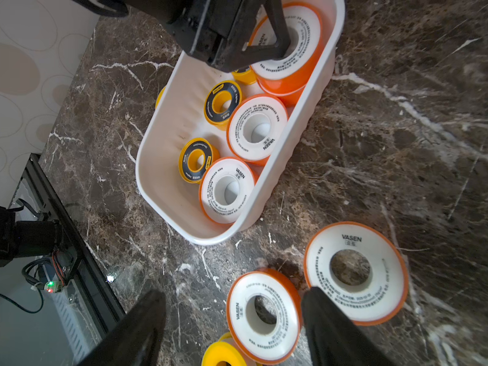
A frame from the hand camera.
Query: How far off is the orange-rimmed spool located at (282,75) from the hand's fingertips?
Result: I estimate 0.176 m.
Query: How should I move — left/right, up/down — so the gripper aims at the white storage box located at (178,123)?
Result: The offset is 0.075 m to the left and 0.031 m up.
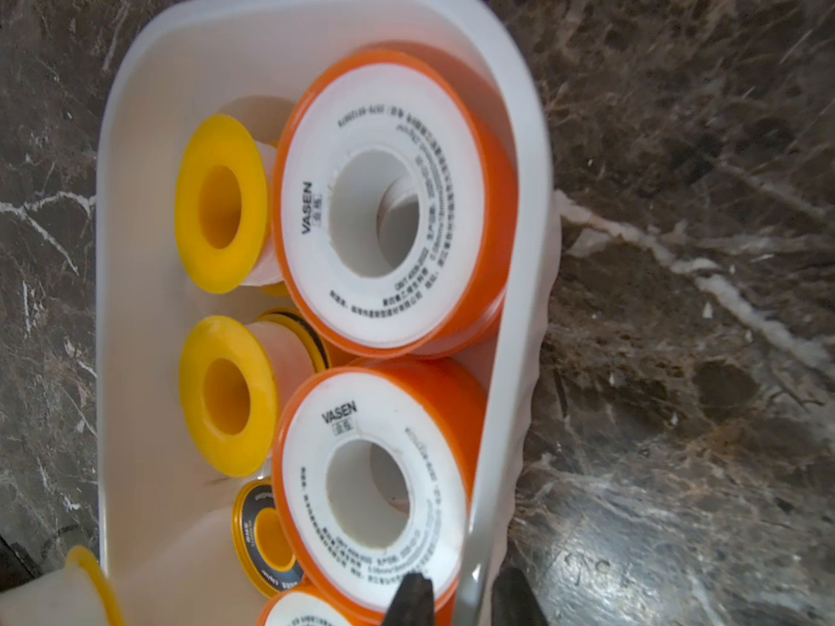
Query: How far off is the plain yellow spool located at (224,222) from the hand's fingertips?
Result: I estimate 0.145 m.
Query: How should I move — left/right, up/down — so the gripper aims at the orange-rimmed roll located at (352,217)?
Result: The offset is 0.033 m to the left and 0.069 m up.
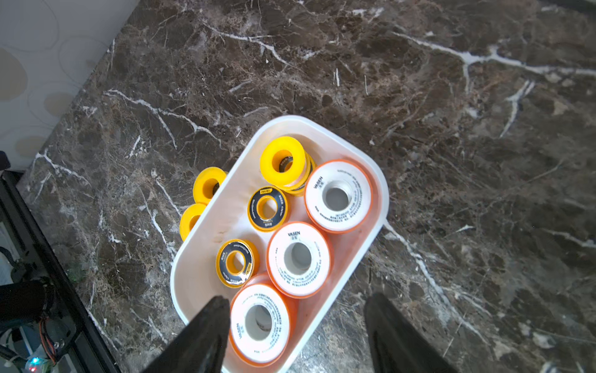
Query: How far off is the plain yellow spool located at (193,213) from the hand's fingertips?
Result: I estimate 0.243 m.
